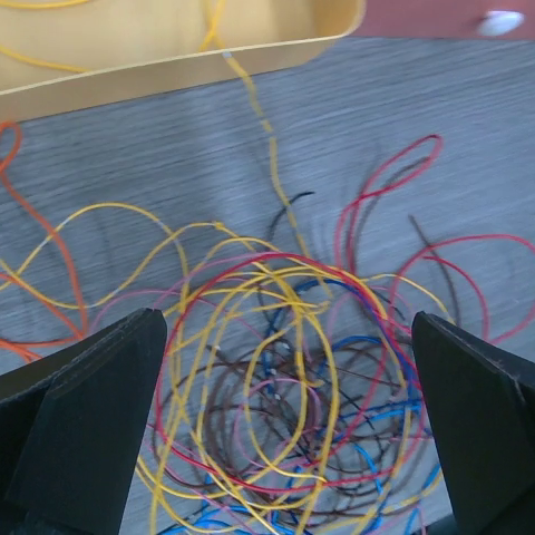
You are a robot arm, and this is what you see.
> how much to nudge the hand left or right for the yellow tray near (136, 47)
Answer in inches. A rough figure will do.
3 in to the left.
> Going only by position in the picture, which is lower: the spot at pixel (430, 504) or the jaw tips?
The spot at pixel (430, 504).
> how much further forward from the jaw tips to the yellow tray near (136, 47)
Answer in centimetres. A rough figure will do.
14 cm.
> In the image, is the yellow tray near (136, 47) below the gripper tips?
No.
